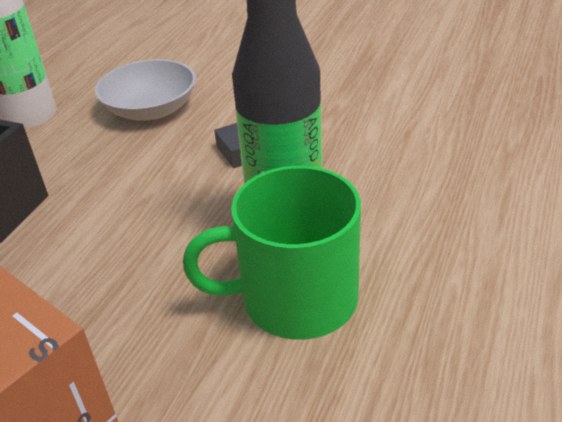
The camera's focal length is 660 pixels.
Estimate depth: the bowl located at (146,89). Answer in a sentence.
Relative to the camera, the bowl located at (146,89) sits at a depth of 28.0 inches.
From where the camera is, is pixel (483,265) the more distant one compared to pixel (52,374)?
Yes
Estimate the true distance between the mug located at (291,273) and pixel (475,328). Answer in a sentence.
The mug located at (291,273) and pixel (475,328) sit about 5.4 inches from each other.
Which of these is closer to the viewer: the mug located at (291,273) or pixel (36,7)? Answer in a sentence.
For the mug located at (291,273) versus pixel (36,7), closer to the camera is the mug located at (291,273).
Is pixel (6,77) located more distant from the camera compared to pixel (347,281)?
Yes
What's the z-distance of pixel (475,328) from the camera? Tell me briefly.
Pixel (475,328) lies at roughly 17.5 inches from the camera.
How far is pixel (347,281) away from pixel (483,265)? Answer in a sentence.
In the real scene, pixel (347,281) and pixel (483,265) are separated by 4.8 inches, point to point.
